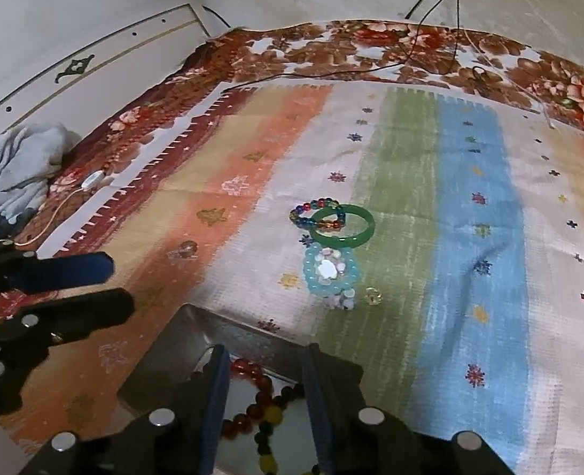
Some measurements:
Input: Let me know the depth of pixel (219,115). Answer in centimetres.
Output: 65.4
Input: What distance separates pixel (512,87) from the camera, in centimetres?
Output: 62.9
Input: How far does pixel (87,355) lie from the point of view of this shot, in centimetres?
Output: 27.4
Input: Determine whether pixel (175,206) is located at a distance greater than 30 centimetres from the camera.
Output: Yes.
